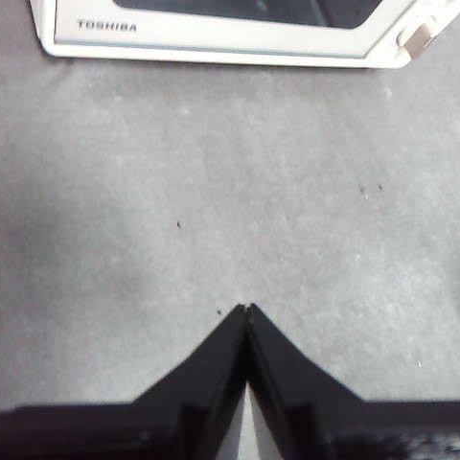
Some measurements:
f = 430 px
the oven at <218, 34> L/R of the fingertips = left
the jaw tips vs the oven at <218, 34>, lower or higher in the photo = lower
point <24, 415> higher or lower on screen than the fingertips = lower
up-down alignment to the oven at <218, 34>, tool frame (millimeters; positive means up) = 96
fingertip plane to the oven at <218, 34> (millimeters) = 260
